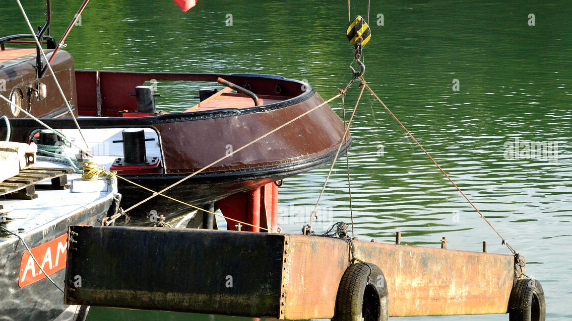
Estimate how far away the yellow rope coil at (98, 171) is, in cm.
1325.8
